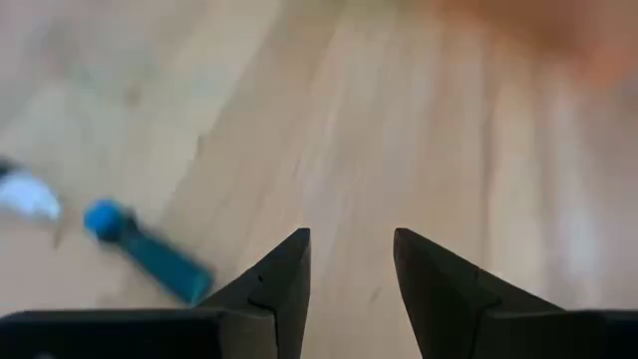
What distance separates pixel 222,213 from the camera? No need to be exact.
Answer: It's about 0.18 m away.
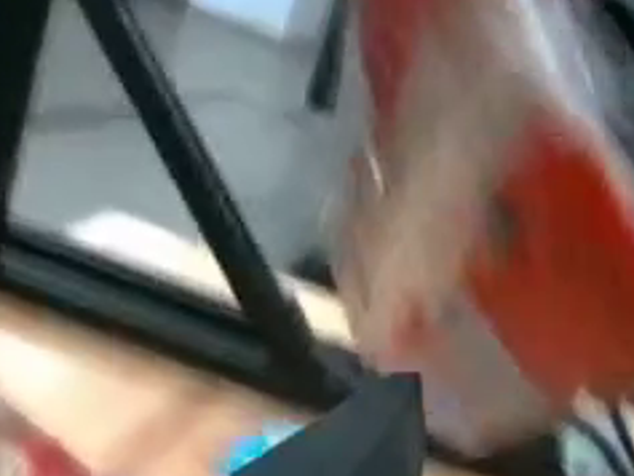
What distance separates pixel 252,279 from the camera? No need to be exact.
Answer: It's about 0.53 m away.
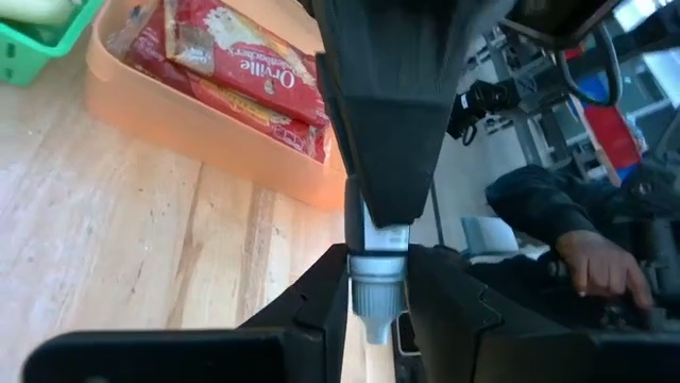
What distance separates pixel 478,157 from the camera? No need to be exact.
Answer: It's about 3.35 m away.
